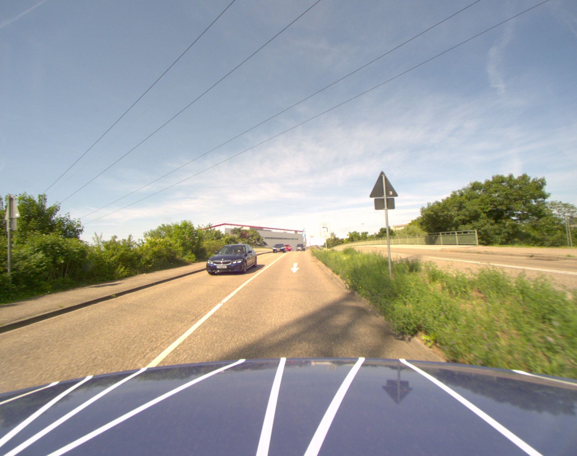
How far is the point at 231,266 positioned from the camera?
10509 mm

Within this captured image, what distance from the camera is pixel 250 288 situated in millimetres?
8060

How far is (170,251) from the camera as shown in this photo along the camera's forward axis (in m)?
15.0

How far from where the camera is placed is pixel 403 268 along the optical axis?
6.50 metres

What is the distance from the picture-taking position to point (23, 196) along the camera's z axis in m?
14.7

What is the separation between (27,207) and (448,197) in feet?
117

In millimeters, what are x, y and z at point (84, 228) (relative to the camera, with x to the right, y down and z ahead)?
(-16431, 89, 18312)

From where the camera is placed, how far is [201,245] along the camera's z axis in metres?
19.7

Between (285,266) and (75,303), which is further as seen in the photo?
(285,266)

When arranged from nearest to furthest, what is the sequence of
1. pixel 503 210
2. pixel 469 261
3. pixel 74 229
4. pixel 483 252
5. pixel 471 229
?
pixel 469 261
pixel 483 252
pixel 74 229
pixel 471 229
pixel 503 210

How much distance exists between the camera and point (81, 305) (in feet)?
19.4

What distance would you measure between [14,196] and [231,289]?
18534 mm

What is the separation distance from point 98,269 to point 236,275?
19.0 ft

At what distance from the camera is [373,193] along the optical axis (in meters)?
6.52

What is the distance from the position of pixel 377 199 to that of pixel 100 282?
434 inches

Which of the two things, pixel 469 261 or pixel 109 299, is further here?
pixel 469 261

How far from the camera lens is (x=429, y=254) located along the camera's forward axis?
15.0 m

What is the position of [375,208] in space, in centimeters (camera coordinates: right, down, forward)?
(235, -50, 644)

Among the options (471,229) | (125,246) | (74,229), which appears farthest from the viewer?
(471,229)

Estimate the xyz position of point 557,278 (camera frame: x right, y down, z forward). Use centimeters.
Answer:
(703, 134, 617)

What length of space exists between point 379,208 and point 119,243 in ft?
41.5

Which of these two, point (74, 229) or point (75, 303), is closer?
point (75, 303)

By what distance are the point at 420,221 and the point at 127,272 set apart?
2704 cm
